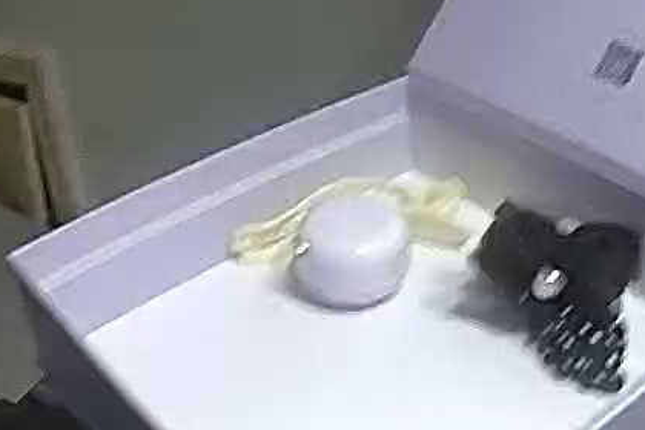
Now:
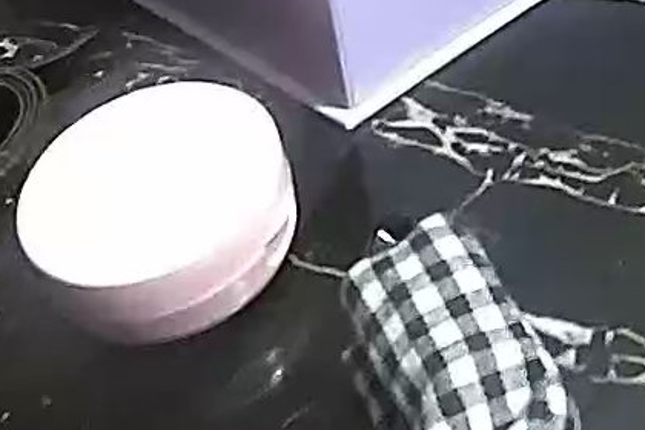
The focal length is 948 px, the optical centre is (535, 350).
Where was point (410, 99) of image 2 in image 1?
out of view
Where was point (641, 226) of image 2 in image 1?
out of view
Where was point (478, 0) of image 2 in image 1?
out of view
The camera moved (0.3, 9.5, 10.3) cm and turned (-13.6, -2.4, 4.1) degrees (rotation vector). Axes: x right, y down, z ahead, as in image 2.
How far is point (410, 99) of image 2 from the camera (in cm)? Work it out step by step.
Match in image 1: out of view, so can't triangulate
Estimated depth ≈ 19.8 cm
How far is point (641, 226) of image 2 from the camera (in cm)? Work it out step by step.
Match in image 1: out of view, so can't triangulate
Estimated depth ≈ 17.5 cm
